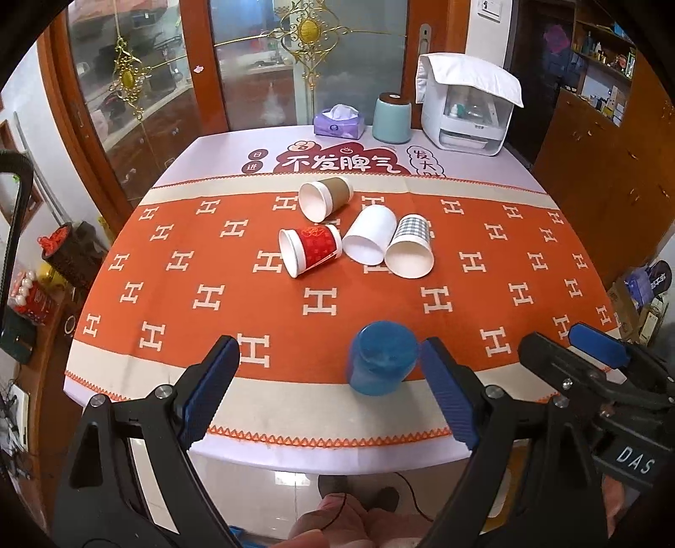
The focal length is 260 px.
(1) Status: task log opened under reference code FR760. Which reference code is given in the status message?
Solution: The reference code given is FR760.
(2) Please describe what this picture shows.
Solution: The picture shows black gripper arms above a cloth-covered table holding several paper cups and a blue cup, with a tissue box and other household items at the back.
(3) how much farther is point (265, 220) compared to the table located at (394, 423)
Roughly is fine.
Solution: about 22 cm
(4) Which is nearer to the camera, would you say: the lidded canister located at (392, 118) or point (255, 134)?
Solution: the lidded canister located at (392, 118)
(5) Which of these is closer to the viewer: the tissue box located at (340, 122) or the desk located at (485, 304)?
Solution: the desk
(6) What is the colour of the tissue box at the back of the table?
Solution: Purple
